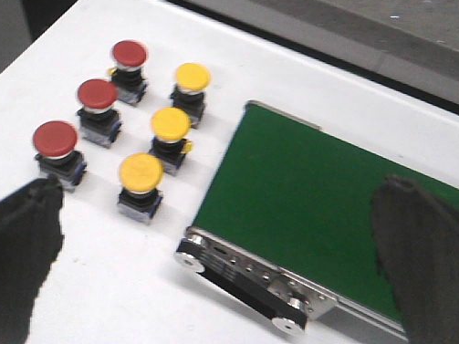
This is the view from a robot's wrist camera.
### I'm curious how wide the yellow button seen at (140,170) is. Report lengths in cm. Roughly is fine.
4 cm

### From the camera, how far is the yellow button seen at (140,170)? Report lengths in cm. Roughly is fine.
40 cm

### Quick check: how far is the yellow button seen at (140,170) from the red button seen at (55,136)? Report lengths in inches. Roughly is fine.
3 in

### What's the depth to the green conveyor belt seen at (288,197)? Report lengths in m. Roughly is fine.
0.41 m

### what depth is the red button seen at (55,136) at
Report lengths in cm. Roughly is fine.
40 cm

